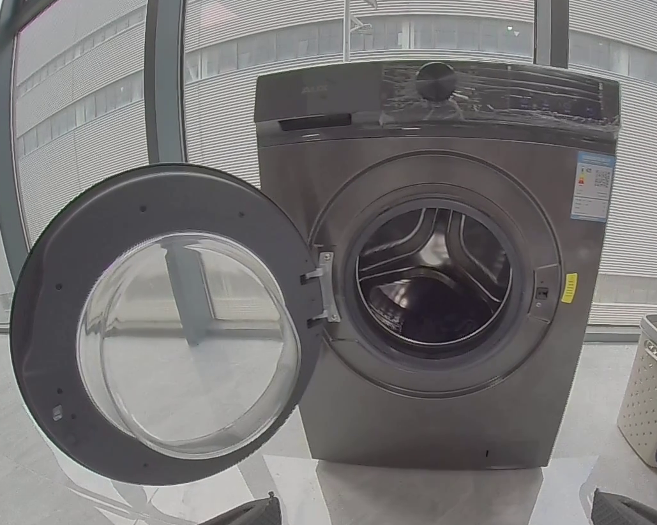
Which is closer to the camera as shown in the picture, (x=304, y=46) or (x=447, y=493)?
(x=447, y=493)

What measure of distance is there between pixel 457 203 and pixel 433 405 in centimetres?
39.7

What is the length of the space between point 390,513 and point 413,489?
0.08 meters

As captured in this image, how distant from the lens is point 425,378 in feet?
1.95

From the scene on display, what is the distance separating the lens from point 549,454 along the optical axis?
21.82 inches

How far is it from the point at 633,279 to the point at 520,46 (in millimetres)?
1092

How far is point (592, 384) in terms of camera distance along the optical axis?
84.0 centimetres

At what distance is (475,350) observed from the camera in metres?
0.55

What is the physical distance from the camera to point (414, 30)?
1.11 meters

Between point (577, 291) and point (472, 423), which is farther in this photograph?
point (472, 423)

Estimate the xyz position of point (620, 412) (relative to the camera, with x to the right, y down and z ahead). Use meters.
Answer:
(0.800, 0.398, 0.618)

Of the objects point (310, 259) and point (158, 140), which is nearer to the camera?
point (310, 259)

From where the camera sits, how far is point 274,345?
0.47m

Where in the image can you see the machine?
(437, 265)

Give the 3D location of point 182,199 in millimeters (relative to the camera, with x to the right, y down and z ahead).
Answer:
(-183, -81, 423)

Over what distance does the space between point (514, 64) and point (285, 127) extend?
1.195ft

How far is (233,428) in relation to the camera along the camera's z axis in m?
0.47

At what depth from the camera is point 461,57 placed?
42.55 inches
